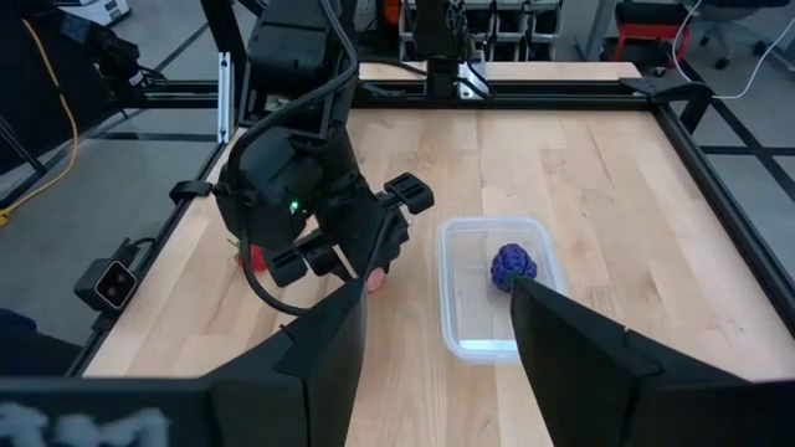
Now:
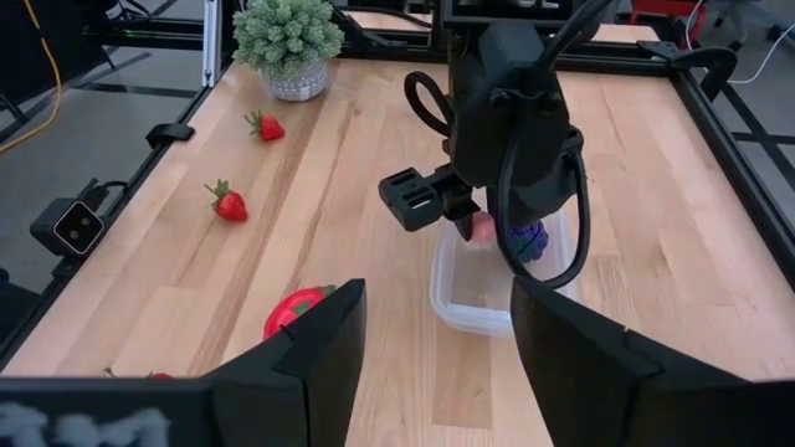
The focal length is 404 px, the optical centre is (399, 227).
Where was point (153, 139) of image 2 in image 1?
[175, 195]
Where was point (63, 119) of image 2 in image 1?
[80, 169]
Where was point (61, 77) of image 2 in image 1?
[78, 129]
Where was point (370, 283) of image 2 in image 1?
[382, 324]
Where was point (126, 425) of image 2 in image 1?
on the gripper
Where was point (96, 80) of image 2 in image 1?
[110, 129]
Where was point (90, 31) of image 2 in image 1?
[114, 97]
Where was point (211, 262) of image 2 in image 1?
[236, 311]
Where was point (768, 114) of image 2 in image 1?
[762, 127]
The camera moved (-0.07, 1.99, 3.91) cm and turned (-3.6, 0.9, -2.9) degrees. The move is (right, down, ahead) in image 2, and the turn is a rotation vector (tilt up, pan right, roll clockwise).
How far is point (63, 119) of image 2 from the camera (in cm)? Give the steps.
Same point in image 1: (80, 169)
Lens distortion: small
With the camera's turn undone = (80, 169) rotated by (3.6, -0.9, 2.9) degrees = (70, 125)
Shift in x = 70 − 63 = 7 px, too small to triangulate
Depth by eye ≈ 201.2 cm
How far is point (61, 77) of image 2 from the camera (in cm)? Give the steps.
Same point in image 1: (78, 129)
Lens distortion: small
With the camera's turn undone = (78, 129) rotated by (3.6, -0.9, 2.9) degrees = (67, 83)
Shift in x = 67 − 61 = 6 px, too small to triangulate
Depth by eye ≈ 217.9 cm
